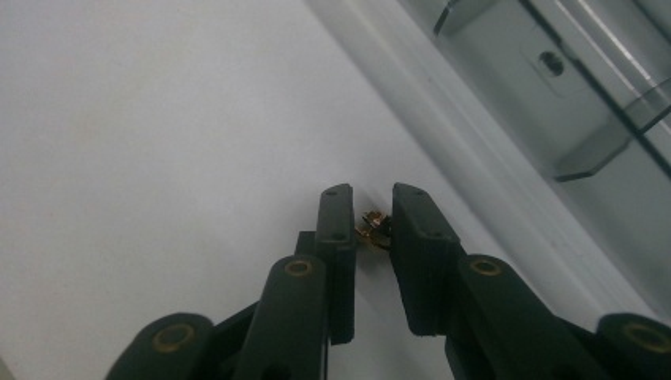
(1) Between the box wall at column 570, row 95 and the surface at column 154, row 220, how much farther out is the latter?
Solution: 3.1 centimetres.
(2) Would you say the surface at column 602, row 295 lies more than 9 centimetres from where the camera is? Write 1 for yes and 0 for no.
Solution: 1
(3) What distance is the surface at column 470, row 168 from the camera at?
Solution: 11.3 centimetres.
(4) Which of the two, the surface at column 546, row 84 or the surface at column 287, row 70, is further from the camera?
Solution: The surface at column 287, row 70.
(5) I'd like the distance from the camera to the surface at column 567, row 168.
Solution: 9.7 centimetres.
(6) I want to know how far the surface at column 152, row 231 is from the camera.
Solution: 10.9 centimetres.
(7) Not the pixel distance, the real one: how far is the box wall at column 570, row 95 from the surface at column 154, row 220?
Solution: 12.0 centimetres.
